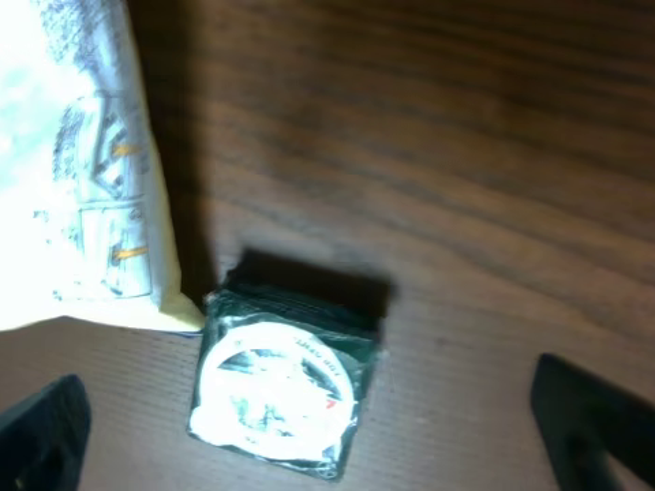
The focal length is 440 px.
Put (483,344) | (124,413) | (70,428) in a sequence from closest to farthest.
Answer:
(70,428) → (483,344) → (124,413)

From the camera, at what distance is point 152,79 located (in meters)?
0.16

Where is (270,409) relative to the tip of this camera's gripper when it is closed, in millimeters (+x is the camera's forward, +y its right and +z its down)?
(67, -14, 26)

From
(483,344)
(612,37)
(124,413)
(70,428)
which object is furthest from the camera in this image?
(124,413)

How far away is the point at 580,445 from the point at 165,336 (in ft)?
0.51

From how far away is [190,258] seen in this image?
0.577 ft

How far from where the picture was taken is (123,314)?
143 mm

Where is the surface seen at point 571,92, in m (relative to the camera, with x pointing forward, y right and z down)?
(0.149, 0.079, -0.050)

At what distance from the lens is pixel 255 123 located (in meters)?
0.16

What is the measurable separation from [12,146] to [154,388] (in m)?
0.12

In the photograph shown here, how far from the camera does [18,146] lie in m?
0.12

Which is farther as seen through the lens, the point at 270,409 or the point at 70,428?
the point at 270,409

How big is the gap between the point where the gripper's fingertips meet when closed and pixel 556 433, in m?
0.05

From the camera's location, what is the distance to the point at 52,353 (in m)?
0.19

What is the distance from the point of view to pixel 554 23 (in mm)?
145

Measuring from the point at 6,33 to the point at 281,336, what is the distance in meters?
0.12

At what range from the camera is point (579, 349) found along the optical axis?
0.555 feet

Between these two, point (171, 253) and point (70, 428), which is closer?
point (70, 428)

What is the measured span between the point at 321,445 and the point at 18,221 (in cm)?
12.6

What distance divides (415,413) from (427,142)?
0.11 m

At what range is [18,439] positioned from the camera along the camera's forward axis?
0.218 feet

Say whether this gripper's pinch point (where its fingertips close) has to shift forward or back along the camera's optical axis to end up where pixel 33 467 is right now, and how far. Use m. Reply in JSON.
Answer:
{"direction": "back", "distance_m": 0.025}

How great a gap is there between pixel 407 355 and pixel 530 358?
45 millimetres

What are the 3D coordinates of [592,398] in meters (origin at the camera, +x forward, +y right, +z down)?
(0.077, 0.044, 0.026)

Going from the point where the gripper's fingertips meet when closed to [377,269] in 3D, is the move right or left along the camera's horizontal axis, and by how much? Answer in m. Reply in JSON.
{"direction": "right", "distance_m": 0.025}

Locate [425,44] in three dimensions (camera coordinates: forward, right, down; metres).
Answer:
(0.149, 0.032, -0.067)
